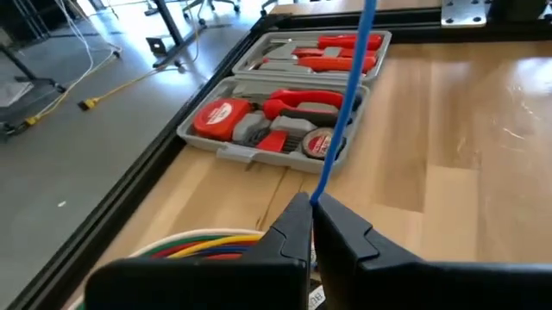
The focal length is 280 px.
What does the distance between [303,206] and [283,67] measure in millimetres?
330

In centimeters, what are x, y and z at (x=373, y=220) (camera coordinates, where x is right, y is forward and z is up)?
(7.9, 22.9, -5.2)

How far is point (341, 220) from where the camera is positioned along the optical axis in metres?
0.076

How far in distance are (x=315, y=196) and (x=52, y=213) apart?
6.233ft

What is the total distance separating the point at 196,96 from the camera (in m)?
0.377

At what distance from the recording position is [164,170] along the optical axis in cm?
32.0

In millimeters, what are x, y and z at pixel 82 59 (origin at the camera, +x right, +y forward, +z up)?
(-2136, 3003, 1067)

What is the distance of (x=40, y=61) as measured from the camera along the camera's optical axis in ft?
10.581

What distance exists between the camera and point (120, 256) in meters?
0.258

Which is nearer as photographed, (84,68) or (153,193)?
(153,193)

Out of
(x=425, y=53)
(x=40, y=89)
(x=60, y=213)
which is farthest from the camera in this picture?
(x=40, y=89)

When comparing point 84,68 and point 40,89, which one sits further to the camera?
point 84,68

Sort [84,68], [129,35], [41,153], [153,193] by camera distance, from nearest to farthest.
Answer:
1. [153,193]
2. [41,153]
3. [84,68]
4. [129,35]

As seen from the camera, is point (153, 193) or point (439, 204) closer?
point (439, 204)

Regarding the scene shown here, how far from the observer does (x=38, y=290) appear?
23.2 cm

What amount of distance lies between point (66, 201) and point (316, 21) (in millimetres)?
1712

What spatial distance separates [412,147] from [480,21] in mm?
218

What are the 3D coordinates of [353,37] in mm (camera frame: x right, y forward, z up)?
(104, 387, 168)

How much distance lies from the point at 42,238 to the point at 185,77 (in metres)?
1.433

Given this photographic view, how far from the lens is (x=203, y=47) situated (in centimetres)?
257.7

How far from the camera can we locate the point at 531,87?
0.943 ft

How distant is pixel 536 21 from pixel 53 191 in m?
2.113

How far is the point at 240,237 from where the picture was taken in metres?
0.231
